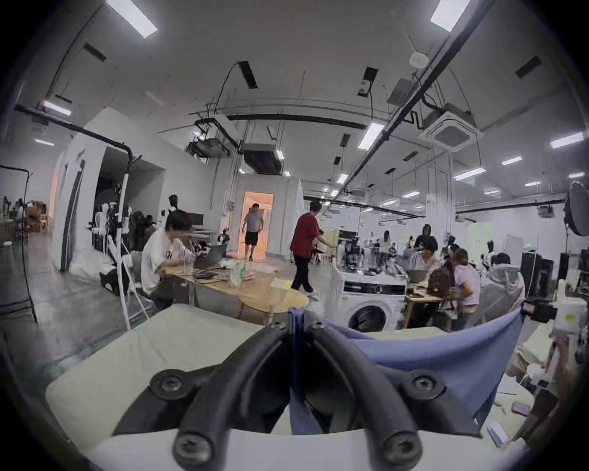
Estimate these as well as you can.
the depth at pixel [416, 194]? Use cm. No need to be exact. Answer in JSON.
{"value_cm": 621}
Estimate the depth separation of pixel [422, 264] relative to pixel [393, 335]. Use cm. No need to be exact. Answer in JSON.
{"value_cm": 103}
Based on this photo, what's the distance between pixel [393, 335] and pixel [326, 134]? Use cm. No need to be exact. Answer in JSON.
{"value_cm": 693}
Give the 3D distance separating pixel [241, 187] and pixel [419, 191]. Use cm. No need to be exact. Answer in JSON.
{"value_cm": 725}
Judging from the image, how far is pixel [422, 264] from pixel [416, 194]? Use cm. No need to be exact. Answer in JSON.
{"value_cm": 589}
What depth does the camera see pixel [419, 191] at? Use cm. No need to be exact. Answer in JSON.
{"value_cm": 608}
